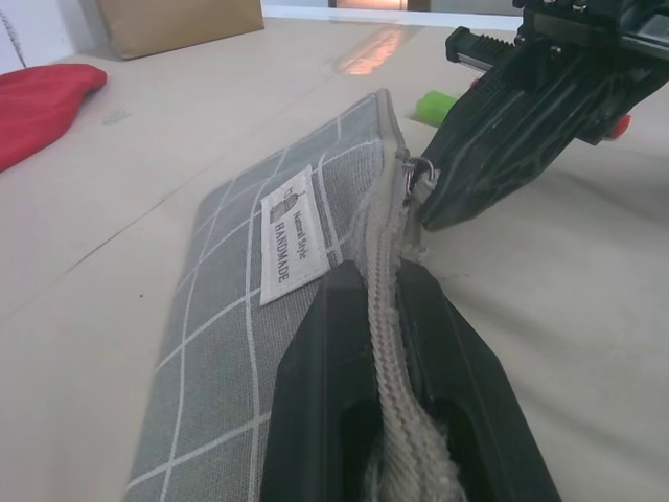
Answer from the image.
**Question:** Looking at this photo, is the light-green highlighter at [437, 101] or the white label at [283, 232] farther from where the picture was taken?
**Answer:** the light-green highlighter

**Question:** Looking at this photo, is the surface at [590, 133] or the surface at [535, 352] farther from where the picture was taken?
**Answer:** the surface at [535, 352]

**Question:** Looking at this photo, is the surface at [316, 187] or the surface at [163, 290] farther from where the picture was taken?
**Answer:** the surface at [163, 290]

**Question:** Looking at this photo, is the surface at [280, 281] or the surface at [143, 206] farther from where the picture was taken?
**Answer:** the surface at [143, 206]

**Question:** What's the camera depth reading for the surface at [534, 409]? Give it in cm.
**Answer:** 14.1 centimetres

